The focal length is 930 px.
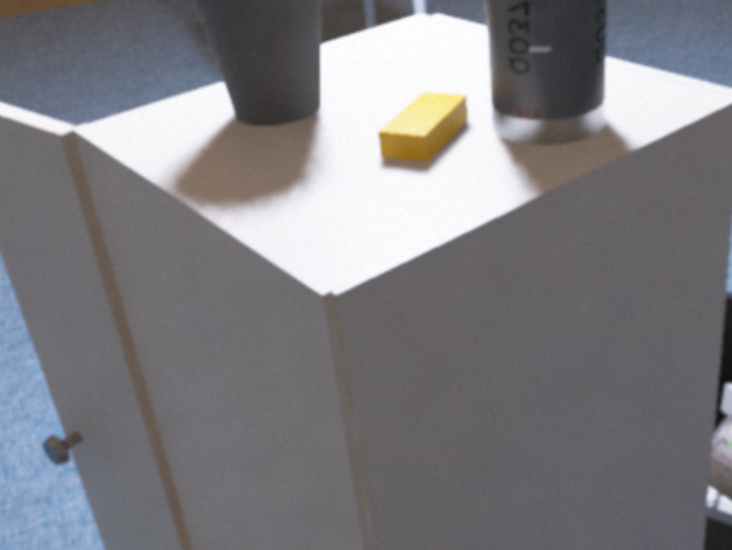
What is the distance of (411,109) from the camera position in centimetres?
54.1

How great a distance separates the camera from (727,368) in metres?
1.195

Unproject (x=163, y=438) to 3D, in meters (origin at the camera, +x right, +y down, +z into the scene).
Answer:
(-0.156, 0.126, 0.744)

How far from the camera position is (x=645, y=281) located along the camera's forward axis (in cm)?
55.2

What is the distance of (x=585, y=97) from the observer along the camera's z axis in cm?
50.4

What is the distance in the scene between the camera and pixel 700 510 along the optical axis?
714 millimetres

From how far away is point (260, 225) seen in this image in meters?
0.470

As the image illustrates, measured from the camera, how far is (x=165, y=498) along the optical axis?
776 mm

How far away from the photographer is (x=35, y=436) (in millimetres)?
1353

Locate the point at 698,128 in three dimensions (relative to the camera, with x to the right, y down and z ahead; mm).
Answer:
(193, -85, 528)

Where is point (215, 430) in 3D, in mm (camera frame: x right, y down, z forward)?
(-97, 101, 619)

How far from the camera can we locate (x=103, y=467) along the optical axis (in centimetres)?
83.9
